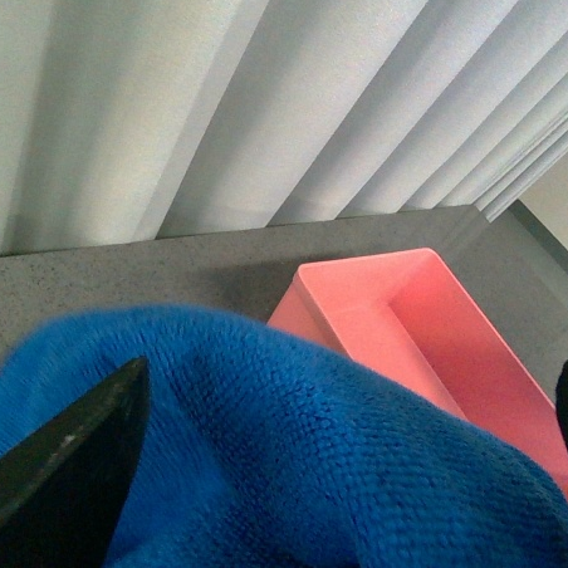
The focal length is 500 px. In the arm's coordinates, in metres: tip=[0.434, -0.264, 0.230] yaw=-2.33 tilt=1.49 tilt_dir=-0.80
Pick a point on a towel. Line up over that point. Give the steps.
Towel: pixel (287, 455)
Spot straight below the gripper: (330, 401)
Offset right in the picture ≈ -0.004 m
Offset up in the picture ≈ -0.008 m
Picture right, in the arm's axes = (cos(yaw), sin(yaw)) = (cos(-2.33), sin(-2.33)) = (-0.688, -0.725)
Picture up, in the arm's axes = (-sin(yaw), cos(yaw)) = (0.725, -0.688)
Move = offset right × picture right + offset up × picture up = -0.004 × (-0.688, -0.725) + (-0.008) × (0.725, -0.688) = (-0.003, 0.008) m
New position = tip + move = (0.434, -0.264) + (-0.003, 0.008) = (0.431, -0.256) m
Length of the move = √((-0.003)² + 0.008²) = 0.009 m
Lined up to begin with (within 0.02 m)? 0.009 < 0.02, so yes
